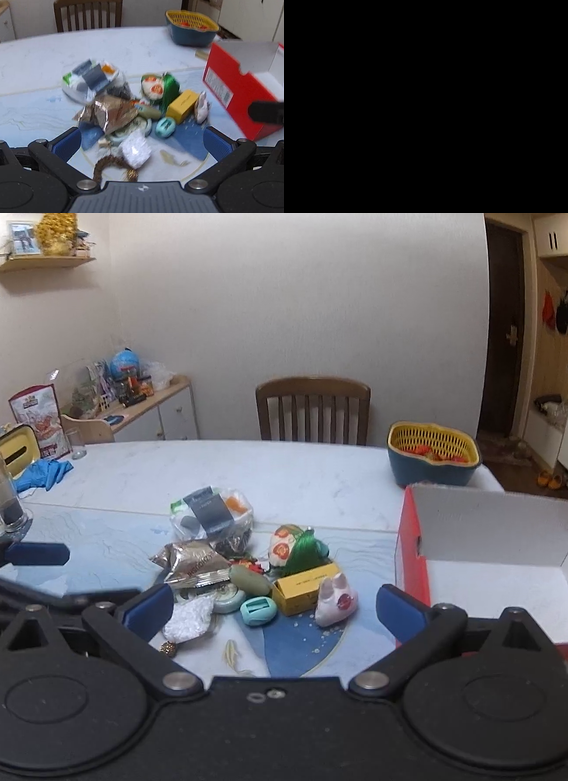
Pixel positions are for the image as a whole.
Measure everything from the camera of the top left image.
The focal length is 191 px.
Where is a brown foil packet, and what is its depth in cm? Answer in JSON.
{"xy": [108, 112], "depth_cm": 29.4}
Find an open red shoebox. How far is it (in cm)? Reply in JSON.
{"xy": [241, 88], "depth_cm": 33.3}
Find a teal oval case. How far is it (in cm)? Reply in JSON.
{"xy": [165, 127], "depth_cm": 32.4}
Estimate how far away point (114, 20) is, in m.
1.279
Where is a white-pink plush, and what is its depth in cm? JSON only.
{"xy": [201, 108], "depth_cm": 33.9}
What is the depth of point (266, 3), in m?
1.751
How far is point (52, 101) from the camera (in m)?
0.367
